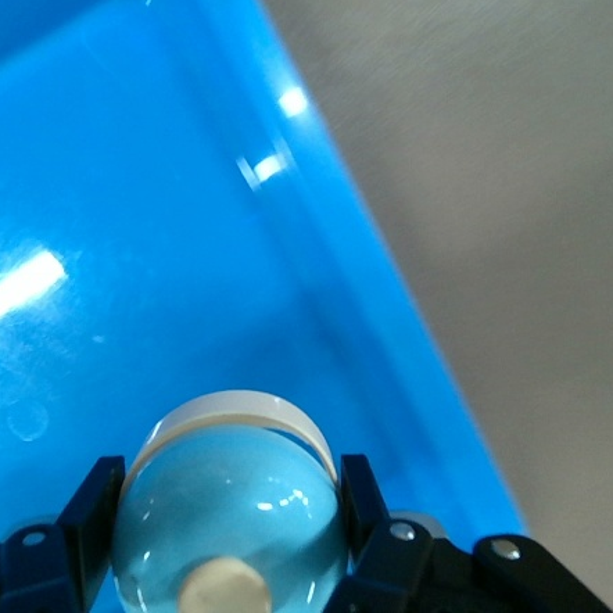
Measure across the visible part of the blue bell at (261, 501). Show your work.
Real size: about 5.2 cm
Edges: (119, 501), (340, 501)
Size in the image = 340 - 119 = 221 px
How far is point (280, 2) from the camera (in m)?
0.17
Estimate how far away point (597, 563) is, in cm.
20.4
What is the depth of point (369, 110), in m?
0.18
